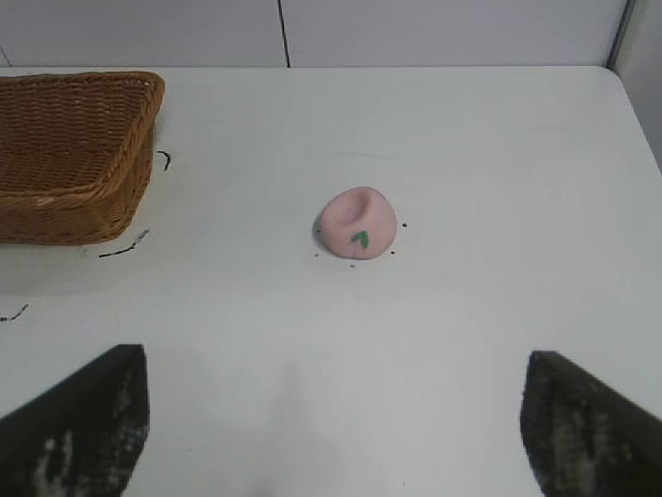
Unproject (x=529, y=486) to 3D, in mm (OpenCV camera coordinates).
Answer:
(117, 140, 336)

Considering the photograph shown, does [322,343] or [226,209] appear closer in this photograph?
[322,343]

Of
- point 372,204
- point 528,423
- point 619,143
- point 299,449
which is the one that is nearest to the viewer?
point 528,423

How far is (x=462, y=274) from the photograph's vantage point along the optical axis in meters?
0.458

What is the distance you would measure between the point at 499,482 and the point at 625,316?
0.554ft

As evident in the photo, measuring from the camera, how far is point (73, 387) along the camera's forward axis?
97 millimetres

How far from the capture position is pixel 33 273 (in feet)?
1.569

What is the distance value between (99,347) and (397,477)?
0.767 feet

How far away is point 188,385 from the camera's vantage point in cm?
39.7

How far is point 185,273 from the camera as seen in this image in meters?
0.472

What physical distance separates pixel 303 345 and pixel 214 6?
43.7 cm

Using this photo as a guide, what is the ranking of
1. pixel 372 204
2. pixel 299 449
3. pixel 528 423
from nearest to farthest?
pixel 528 423 → pixel 299 449 → pixel 372 204

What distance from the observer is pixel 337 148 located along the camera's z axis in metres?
0.588

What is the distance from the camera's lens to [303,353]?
1.350ft

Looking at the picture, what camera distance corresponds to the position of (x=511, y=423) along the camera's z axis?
1.197 feet

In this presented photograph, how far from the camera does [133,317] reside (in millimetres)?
442

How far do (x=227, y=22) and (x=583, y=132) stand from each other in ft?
1.366

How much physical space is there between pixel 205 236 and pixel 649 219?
0.387 meters

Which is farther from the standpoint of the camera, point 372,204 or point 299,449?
point 372,204

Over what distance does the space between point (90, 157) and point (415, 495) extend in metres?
0.460

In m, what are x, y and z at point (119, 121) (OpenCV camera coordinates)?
(-0.217, -0.130, 0.584)

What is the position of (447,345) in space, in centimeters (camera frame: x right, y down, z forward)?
(8.5, 7.0, 41.1)

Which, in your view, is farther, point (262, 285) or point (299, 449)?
point (262, 285)
